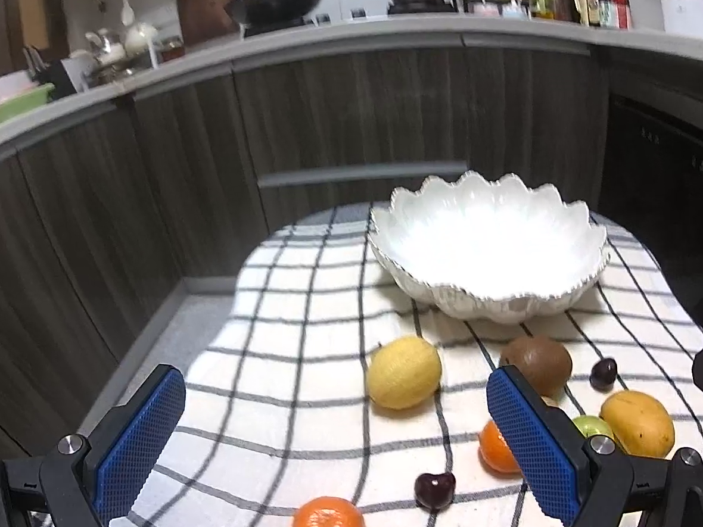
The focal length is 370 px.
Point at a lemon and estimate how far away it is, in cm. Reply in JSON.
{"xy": [403, 373], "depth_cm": 26.2}
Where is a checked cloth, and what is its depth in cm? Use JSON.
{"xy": [280, 424], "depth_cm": 28.6}
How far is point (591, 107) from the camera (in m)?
0.743
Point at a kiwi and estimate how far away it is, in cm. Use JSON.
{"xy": [536, 362], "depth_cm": 24.8}
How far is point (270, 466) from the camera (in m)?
0.250
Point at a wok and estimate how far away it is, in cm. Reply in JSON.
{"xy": [280, 2], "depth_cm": 88.3}
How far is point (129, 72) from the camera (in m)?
1.147
